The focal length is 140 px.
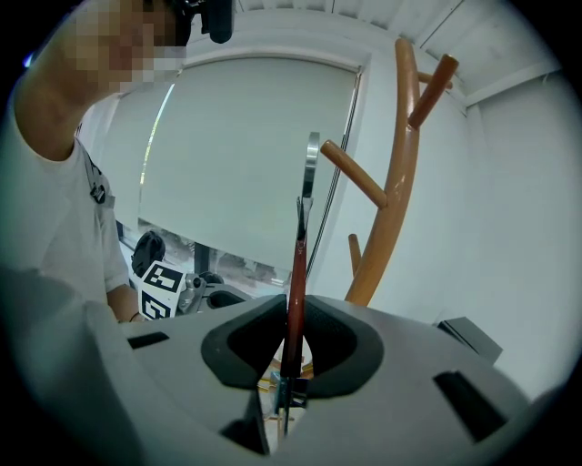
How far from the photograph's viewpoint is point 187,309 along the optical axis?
6.35 inches

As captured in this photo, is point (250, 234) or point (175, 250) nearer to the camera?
point (250, 234)

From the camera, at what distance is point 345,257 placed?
70.4cm

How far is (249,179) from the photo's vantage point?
0.858 m

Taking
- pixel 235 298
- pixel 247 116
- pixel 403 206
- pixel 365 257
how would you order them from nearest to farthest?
pixel 403 206 < pixel 365 257 < pixel 235 298 < pixel 247 116

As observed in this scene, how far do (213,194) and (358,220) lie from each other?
952 millimetres

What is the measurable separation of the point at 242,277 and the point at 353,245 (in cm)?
158.0

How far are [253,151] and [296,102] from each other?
18.56 inches

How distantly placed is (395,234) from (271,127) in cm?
98.6

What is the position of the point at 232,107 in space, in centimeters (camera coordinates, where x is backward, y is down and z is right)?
(-76.7, -88.9, -45.7)

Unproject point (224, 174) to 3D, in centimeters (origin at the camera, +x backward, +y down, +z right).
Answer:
(-85.4, -37.5, -48.5)

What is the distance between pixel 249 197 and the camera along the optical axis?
877mm

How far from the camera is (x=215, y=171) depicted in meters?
0.852

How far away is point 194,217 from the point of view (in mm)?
911

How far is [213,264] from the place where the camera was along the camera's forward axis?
128.5 cm

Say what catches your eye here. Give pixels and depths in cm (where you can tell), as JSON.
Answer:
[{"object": "peg", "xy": [355, 173], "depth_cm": 13.2}, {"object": "coat stand", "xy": [403, 183], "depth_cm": 12.3}, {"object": "dark red wooden hanger", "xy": [297, 263]}]

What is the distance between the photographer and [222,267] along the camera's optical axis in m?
1.481

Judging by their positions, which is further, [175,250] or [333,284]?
[175,250]
